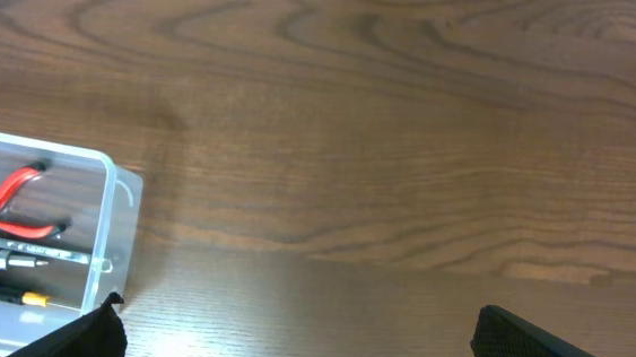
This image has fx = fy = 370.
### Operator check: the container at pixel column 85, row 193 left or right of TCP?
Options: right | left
left

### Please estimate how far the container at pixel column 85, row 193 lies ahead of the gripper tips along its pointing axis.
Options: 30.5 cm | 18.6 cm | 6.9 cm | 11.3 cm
30.5 cm

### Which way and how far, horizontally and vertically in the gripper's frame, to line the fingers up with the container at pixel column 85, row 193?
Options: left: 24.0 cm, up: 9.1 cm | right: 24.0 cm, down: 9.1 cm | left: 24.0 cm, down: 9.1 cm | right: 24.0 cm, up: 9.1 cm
left: 24.0 cm, down: 9.1 cm

